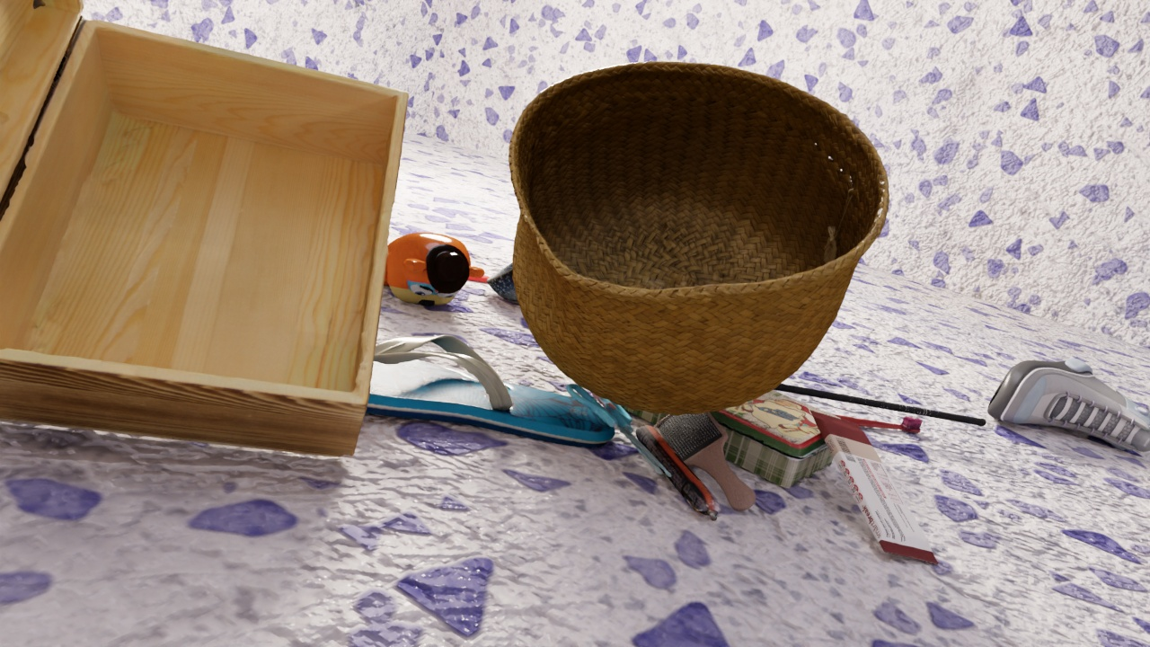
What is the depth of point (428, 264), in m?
0.942
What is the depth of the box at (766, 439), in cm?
79.8
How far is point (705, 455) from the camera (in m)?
0.684
